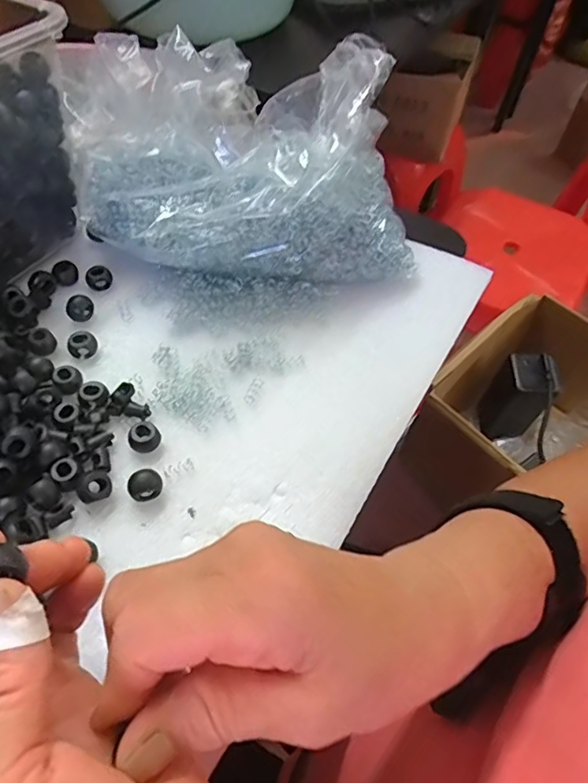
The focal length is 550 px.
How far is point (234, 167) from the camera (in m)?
0.322
